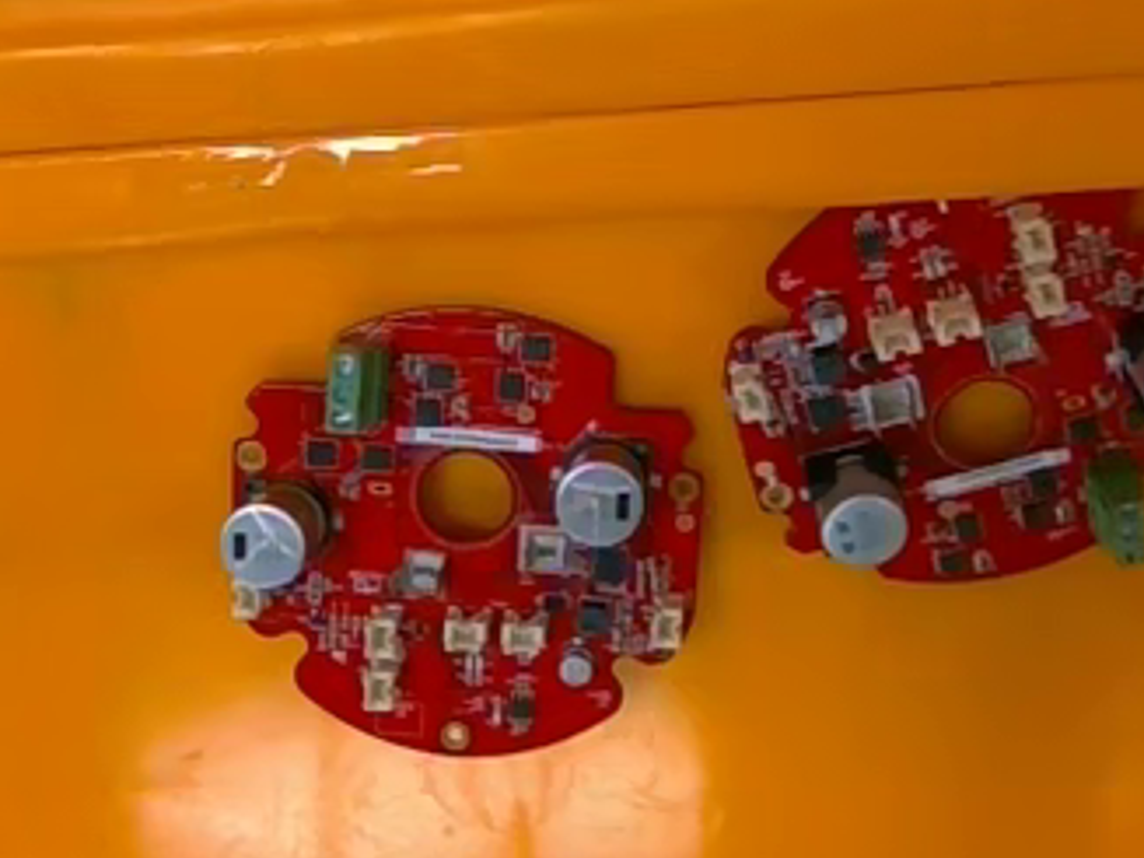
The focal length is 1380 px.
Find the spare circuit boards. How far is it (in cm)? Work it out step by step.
Position in the image: (467, 523)
Endpoints: (233, 515), (698, 549)
Size in pixels = √((698 − 233)² + (549 − 515)²) = 466 px
Physical size ≈ 8.7 cm
Depth = focal length × physical size ÷ size in pixels = 1380 × 8.7 ÷ 466 = 25.8 cm
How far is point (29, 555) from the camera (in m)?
0.282
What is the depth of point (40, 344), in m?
0.267
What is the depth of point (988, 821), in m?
0.297
